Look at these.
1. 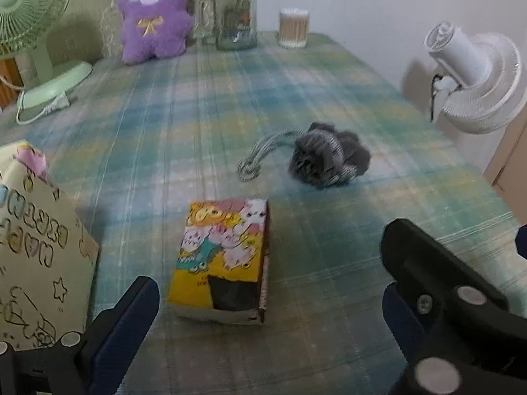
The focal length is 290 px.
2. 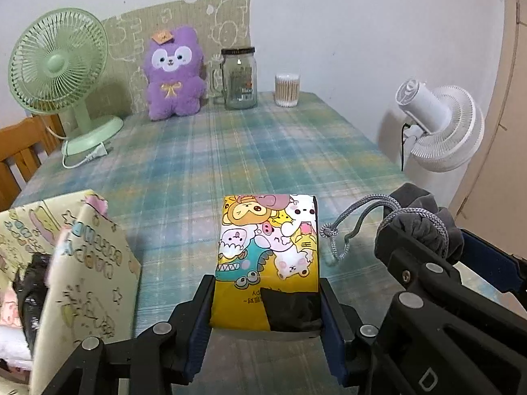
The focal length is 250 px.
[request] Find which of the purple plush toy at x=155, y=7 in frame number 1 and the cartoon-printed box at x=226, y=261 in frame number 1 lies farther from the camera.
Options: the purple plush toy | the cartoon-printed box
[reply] the purple plush toy
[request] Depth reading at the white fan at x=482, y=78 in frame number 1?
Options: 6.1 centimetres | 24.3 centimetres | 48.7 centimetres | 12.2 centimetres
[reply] 48.7 centimetres
